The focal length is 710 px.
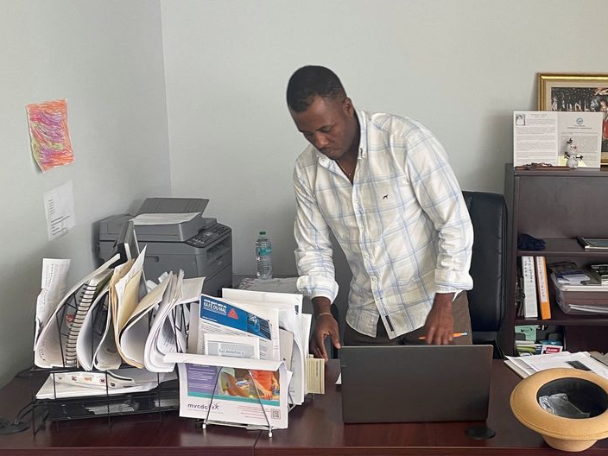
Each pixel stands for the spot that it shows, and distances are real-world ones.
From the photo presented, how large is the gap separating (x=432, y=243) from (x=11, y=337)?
124 cm

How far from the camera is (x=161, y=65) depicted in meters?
3.26

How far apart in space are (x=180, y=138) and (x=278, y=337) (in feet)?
6.41

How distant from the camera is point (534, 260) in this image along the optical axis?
123 inches

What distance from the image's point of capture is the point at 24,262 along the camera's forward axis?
206cm

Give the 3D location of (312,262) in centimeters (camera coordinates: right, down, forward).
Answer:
(2, 10, 215)

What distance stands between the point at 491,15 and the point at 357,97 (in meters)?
0.68

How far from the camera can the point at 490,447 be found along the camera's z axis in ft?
4.91

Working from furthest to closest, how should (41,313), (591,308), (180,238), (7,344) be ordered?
(591,308) → (180,238) → (7,344) → (41,313)

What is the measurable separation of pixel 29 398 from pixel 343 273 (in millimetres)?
1774

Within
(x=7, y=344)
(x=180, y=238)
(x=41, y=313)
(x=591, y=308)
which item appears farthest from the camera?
(x=591, y=308)

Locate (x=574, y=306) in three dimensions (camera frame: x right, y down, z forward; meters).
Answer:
(1.17, 0.34, 3.08)

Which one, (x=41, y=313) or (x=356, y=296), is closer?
(x=41, y=313)

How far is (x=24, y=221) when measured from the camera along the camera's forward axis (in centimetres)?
205

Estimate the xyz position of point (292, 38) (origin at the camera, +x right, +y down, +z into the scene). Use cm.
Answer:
(-5, -85, 320)

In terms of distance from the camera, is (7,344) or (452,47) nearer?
(7,344)

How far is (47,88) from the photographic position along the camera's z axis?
2.18 meters

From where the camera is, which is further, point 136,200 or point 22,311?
point 136,200

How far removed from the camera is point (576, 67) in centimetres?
313

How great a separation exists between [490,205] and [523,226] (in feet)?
1.90

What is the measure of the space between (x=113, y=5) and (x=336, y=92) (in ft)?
4.12

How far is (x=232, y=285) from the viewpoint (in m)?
3.04

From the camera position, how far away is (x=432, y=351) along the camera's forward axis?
155 cm
